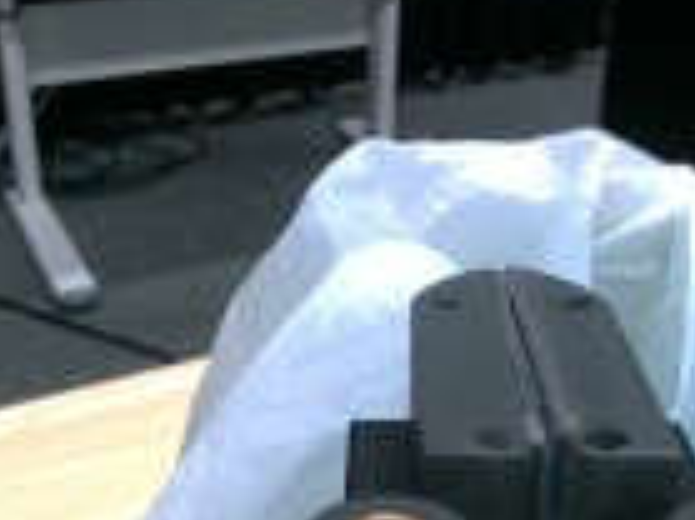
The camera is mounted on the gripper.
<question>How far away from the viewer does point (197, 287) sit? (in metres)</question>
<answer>1.938 m</answer>
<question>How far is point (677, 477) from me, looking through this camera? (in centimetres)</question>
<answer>7.9 cm</answer>
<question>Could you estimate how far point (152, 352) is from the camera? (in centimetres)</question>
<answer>176.1 cm</answer>
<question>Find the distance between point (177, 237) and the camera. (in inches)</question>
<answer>82.4 in</answer>
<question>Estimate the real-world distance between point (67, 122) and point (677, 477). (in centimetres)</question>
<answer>245.2 cm</answer>
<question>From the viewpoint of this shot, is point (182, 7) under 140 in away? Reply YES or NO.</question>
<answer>YES</answer>
